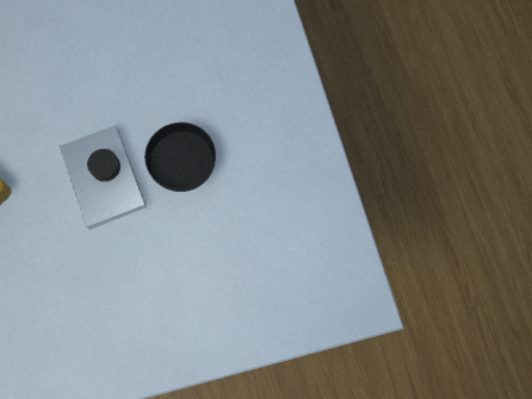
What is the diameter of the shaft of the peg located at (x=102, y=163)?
About 3.2 cm.
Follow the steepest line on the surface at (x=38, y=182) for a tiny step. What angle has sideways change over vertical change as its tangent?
About 90°.
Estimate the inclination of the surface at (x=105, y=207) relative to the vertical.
About 90°.
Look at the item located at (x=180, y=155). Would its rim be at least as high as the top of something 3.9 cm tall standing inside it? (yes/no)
No.
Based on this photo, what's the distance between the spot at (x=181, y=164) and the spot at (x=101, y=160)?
About 8.5 cm.
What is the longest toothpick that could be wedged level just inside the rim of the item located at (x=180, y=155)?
About 7.3 cm.
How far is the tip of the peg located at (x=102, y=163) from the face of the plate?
About 1.5 cm.
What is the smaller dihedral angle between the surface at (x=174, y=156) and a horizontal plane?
About 0°.
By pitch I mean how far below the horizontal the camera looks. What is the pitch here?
About 76°.
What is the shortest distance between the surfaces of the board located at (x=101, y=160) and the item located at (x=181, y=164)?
About 1.6 cm.
